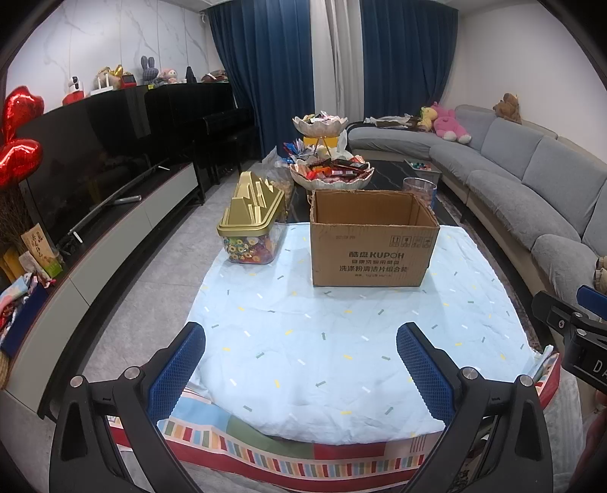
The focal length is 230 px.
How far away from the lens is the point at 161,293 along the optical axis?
106.7 centimetres

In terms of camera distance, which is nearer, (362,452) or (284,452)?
(284,452)

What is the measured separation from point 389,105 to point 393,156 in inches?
38.32

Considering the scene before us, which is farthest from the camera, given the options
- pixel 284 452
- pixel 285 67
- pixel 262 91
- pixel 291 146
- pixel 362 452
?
pixel 262 91

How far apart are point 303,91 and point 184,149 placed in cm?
152.9

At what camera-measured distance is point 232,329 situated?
406mm

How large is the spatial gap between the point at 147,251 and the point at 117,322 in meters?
0.53

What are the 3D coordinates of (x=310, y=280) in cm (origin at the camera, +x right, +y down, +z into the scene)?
(2.1, 4.8, 49.5)

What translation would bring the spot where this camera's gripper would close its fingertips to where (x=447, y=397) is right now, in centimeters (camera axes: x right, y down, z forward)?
(5.0, 1.3, -7.3)

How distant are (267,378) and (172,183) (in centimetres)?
152.6

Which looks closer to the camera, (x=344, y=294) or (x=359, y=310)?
(x=359, y=310)

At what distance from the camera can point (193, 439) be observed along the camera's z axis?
21.2 centimetres

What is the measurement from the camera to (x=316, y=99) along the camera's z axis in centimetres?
222.1

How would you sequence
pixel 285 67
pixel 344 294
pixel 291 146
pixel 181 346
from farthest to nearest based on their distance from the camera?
pixel 285 67 > pixel 291 146 > pixel 344 294 > pixel 181 346

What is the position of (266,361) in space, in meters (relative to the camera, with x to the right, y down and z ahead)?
(-0.056, 0.171, 0.354)

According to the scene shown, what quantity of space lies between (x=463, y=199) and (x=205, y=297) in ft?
5.45

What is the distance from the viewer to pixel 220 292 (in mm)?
482

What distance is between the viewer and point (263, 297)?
1.523ft

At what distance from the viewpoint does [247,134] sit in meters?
2.17

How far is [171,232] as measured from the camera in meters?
1.53

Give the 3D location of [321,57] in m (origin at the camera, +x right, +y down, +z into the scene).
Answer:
(0.235, -2.249, 1.894)

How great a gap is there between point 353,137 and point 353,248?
1.90 meters

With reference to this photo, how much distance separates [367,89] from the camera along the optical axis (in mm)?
2134

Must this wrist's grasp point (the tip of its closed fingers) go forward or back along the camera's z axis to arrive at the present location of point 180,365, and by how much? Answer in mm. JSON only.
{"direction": "back", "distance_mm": 51}

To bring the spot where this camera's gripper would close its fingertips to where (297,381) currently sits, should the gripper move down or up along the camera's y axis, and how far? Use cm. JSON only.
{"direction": "down", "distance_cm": 15.6}

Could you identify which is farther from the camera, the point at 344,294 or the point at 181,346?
the point at 344,294

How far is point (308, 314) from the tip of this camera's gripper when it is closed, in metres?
0.30
